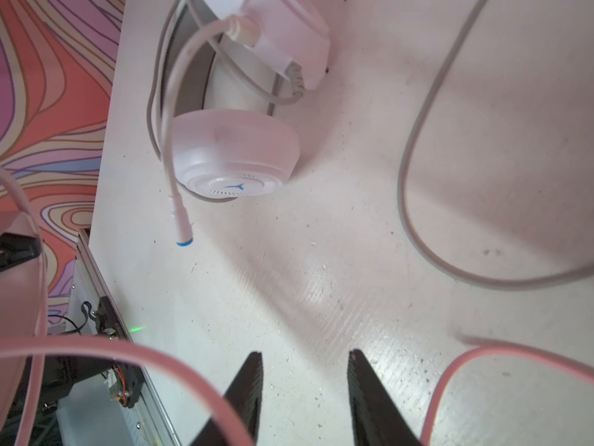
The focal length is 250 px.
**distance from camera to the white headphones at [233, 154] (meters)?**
approx. 0.153 m

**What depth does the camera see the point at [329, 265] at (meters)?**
approx. 0.202 m

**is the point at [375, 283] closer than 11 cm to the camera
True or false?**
false

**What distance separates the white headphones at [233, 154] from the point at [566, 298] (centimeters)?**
approx. 19.1 cm

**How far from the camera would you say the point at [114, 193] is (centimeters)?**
approx. 48.5 cm

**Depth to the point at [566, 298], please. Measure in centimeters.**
approx. 12.0 cm

